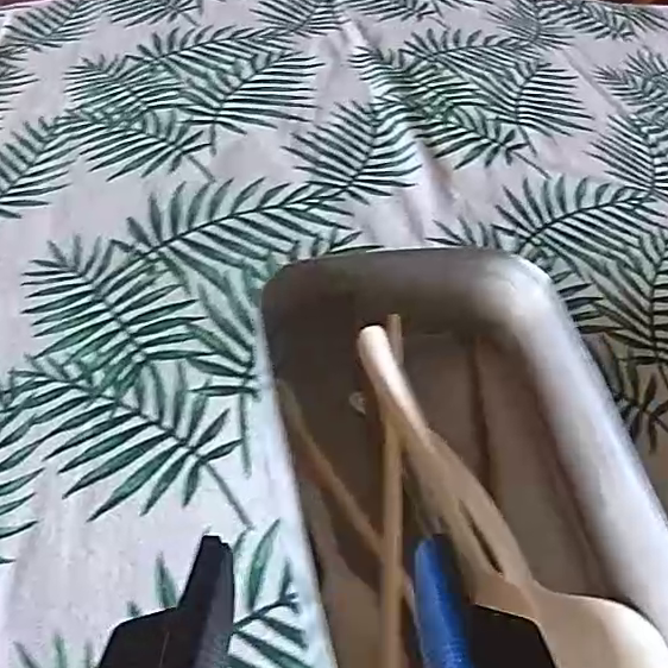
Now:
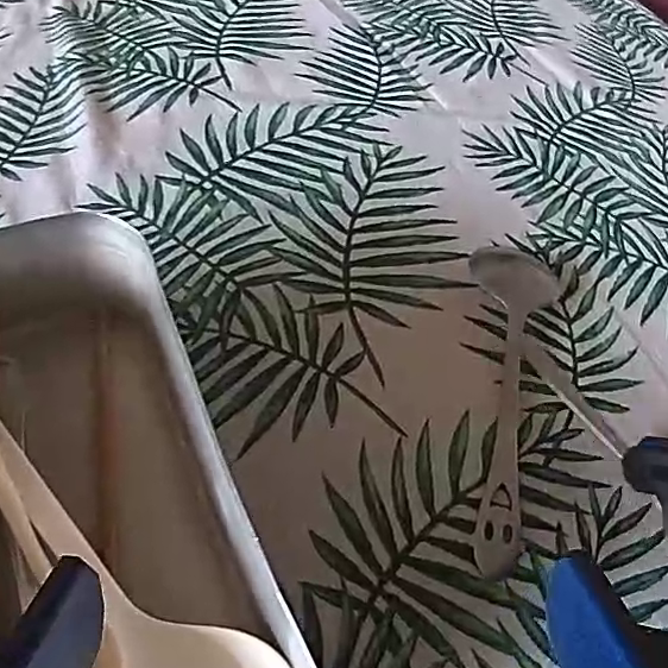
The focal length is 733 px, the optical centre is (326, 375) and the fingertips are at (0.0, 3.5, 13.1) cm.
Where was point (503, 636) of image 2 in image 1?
out of view
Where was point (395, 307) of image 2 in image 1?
out of view
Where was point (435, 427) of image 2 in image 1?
out of view
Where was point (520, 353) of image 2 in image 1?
out of view
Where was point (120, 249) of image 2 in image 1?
[514, 284]
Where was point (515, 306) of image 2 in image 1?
out of view
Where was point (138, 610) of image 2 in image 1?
[536, 582]
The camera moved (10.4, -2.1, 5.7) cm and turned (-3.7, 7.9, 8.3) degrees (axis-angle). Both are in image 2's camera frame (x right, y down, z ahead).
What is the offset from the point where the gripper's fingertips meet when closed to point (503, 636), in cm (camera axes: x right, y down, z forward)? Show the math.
Same point in image 1: out of view, so can't triangulate
Estimated depth ≈ 22.7 cm
Right of the camera ≈ 5.8 cm
Down from the camera ≈ 8.6 cm
Offset = (right, down, depth) − fingertips = (5.8, 8.6, 22.7) − (0.0, 3.5, 13.1) = (5.8, 5.1, 9.6) cm
Between the fingers? no
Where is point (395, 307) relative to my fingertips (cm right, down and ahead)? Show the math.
Same point in image 1: out of view, so can't triangulate
Estimated depth ≈ 30.6 cm
Right of the camera = (x − centre x) × depth ÷ focal length = (395 − 326) × 30.6 ÷ 733 = 2.9 cm
Down from the camera = (y − centre y) × depth ÷ focal length = (307 − 375) × 30.6 ÷ 733 = -2.8 cm
Offset = (right, down, depth) − fingertips = (2.9, -2.8, 30.6) − (0.0, 3.5, 13.1) = (2.9, -6.3, 17.5) cm
Between the fingers? no
